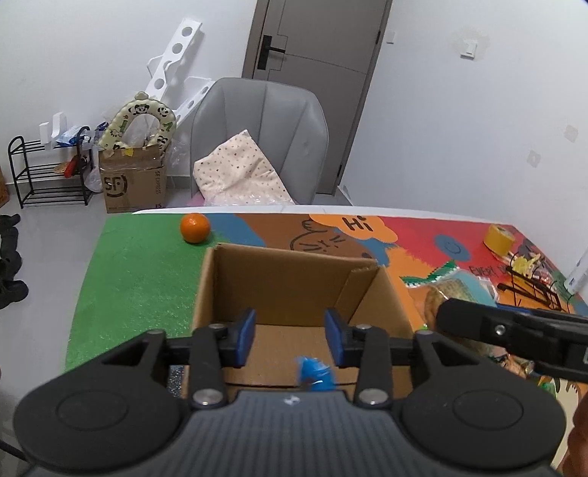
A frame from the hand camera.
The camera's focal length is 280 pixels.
Question: The spot at (346, 186) is how far from the camera, in m? Answer in a sentence.
Answer: It's roughly 2.14 meters from the lens.

Question: The spot at (179, 231) is how far from the camera, in m? Answer in a sentence.
Answer: It's roughly 0.40 meters from the lens.

Question: The spot at (238, 35) is how far from the camera, in m? Answer in a sentence.
Answer: It's roughly 1.38 meters from the lens.

Question: The spot at (379, 419) is how far from the camera, in m? Answer in a sentence.
Answer: It's roughly 0.05 meters from the lens.

Question: The spot at (252, 69) is how far from the camera, in m? Answer in a sentence.
Answer: It's roughly 1.54 meters from the lens.

Question: The spot at (275, 66) is how far from the camera, in m? Answer in a sentence.
Answer: It's roughly 1.57 meters from the lens.

Question: Work out how far the spot at (276, 286) is from the camera's viewpoint. Give it in m. Tell me briefly.
Answer: Depth: 0.26 meters.

